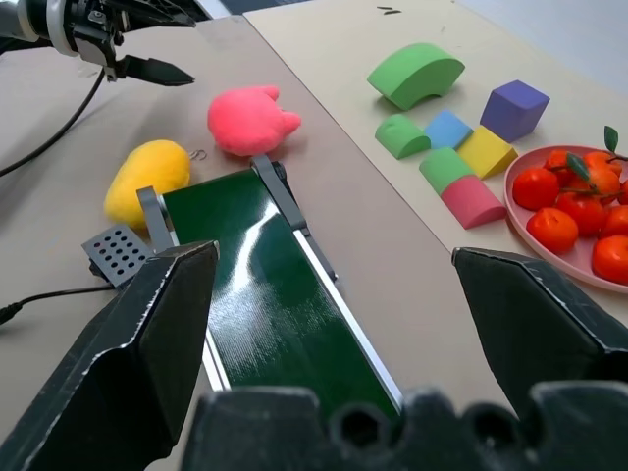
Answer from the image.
Would the point at (546, 53) be more than 0.36 meters from the camera in this shot? Yep
Would the point at (305, 263) be more than 0.7 meters from the camera in this shot? Nope
Would the point at (281, 204) be more than 0.13 meters from the camera in this shot? Yep
